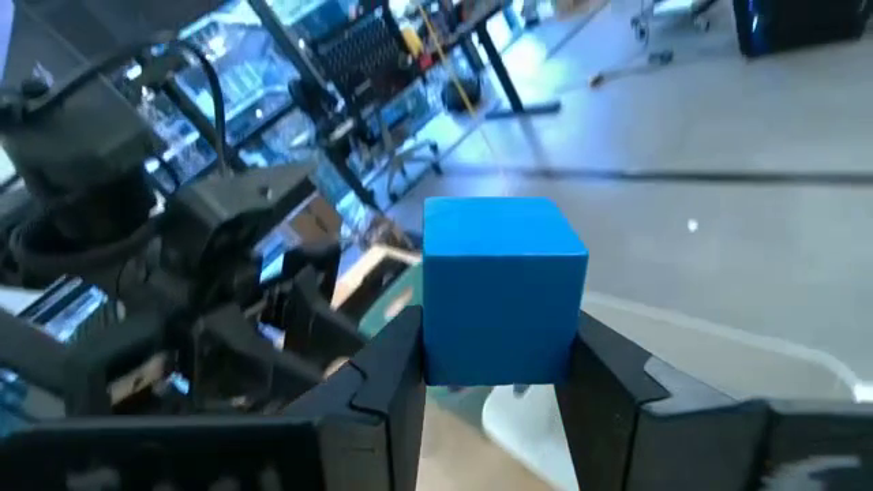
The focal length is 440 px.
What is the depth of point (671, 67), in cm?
279.6
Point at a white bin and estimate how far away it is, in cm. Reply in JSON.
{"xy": [753, 366], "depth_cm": 28.6}
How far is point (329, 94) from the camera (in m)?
2.462
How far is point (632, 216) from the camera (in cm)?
192.0
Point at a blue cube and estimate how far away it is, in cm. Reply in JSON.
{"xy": [505, 247], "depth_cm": 7.9}
